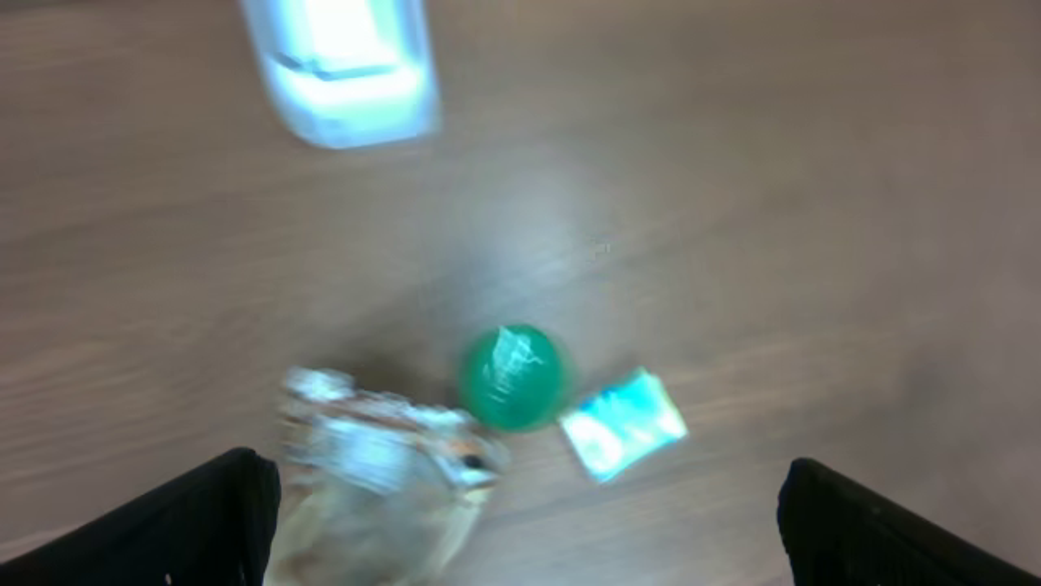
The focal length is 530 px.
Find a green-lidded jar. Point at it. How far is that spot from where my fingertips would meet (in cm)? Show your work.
Where the fingertips would meet: pixel (517, 482), depth: about 9.5 cm
Green-lidded jar: pixel (514, 376), depth: about 32.0 cm
Ahead = object depth - fingertip depth = 32.0 - 9.5 = 22.5 cm
Right of the fingertips: about -0.4 cm
Down from the fingertips: about 1.6 cm
Distance = sqrt(ahead^2 + right^2 + down^2) = sqrt(22.5^2 + (-0.4)^2 + 1.6^2) = 22.6 cm
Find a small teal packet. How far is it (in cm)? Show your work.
Location: (627, 422)
Opposite edges: (576, 451), (669, 398)
Span in pixels = sqrt((669 - 576)^2 + (451 - 398)^2) = 107 px
Physical span: about 7.8 cm
Distance from the camera = focal length * physical span / span in pixels = 530 * 7.8 / 107 = 38.6 cm
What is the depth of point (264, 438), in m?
0.380
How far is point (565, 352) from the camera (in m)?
0.410
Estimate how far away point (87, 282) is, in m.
0.376
